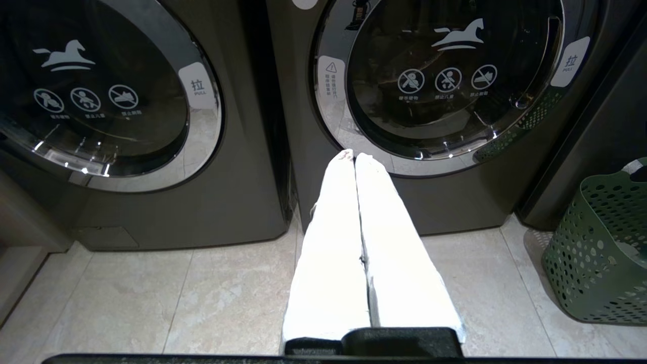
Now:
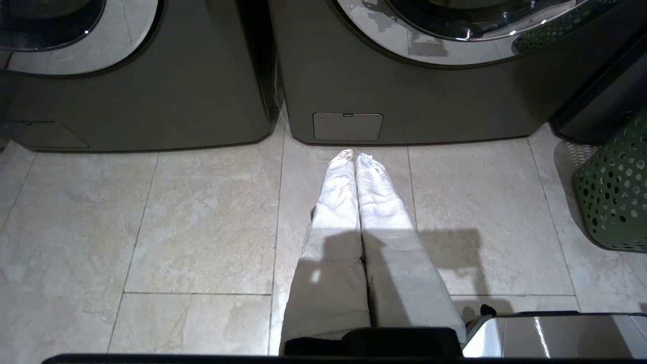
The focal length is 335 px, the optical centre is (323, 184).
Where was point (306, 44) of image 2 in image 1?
[315, 165]
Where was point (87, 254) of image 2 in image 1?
[127, 339]
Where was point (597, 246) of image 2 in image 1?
[573, 320]
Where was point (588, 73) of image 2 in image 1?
[528, 177]
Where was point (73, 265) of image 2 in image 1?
[114, 349]
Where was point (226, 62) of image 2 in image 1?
[256, 179]
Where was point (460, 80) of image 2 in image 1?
[431, 186]
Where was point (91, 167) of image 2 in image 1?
[137, 263]
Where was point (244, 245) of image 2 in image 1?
[264, 327]
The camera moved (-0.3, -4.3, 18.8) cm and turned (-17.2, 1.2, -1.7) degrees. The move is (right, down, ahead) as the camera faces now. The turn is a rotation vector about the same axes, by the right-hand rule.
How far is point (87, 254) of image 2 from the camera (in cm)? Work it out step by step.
Match in image 1: (127, 339)
Lens distortion: small
Corrected for the turn = (127, 339) rotated by (17.2, -1.2, 1.7) degrees = (131, 225)
Disparity in x = 131 − 87 = 44 px
Pixels from centre = 131 − 323 = -192 px
Depth = (focal length × move right − pixels from centre × move ahead) / disparity = (335 × (-0.3) − (-192) × 18.8) / 44 = (-100.5 − (-3609.6)) / 44 = 3509.1 / 44 = 79.8 cm
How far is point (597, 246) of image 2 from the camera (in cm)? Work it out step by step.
Match in image 1: (573, 320)
Lens distortion: small
Corrected for the turn = (573, 320) rotated by (17.2, -1.2, 1.7) degrees = (542, 218)
Disparity in x = 542 − 597 = -55 px
Pixels from centre = 542 − 323 = 219 px
Depth = (focal length × move right − pixels from centre × move ahead) / disparity = (335 × (-0.3) − 219 × 18.8) / (-55) = (-100.5 − 4117.2) / (-55) = -4217.7 / (-55) = 76.7 cm
